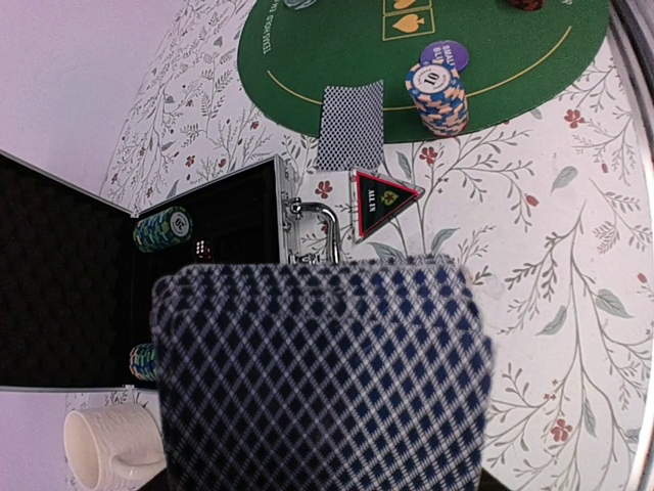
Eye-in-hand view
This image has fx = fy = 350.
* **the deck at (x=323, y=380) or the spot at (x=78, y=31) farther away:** spot at (x=78, y=31)
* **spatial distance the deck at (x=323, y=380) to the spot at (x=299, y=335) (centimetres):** 0.9
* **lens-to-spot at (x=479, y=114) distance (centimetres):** 25.8
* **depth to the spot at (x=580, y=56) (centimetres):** 22.5
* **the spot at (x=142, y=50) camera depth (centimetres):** 54.0
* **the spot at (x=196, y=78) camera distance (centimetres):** 45.7
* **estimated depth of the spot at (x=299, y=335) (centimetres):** 5.6
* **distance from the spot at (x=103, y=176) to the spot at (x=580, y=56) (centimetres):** 67.4
